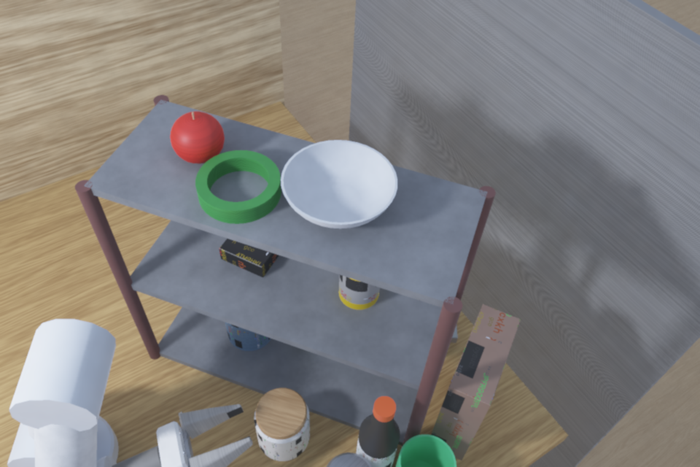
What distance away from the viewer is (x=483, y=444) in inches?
40.87

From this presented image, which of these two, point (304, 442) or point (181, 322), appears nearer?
point (304, 442)

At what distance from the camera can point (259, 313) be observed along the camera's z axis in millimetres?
918

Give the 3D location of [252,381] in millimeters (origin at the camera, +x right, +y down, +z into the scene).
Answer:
(-170, 260, 1078)

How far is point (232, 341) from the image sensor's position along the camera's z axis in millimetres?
1107

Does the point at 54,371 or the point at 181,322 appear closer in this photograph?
the point at 54,371

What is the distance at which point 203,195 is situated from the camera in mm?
742

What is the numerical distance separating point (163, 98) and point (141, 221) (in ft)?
1.60

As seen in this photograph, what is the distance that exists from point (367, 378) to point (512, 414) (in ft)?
0.86

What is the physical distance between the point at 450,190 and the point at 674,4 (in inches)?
127.34

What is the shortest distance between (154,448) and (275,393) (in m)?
0.19

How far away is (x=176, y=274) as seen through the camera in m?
0.96

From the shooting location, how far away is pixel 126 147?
823mm

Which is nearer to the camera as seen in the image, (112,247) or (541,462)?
(112,247)

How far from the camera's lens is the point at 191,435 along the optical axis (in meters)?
0.92

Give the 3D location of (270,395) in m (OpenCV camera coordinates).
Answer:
(-0.125, 0.254, 0.968)

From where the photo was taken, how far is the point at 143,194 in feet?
2.53
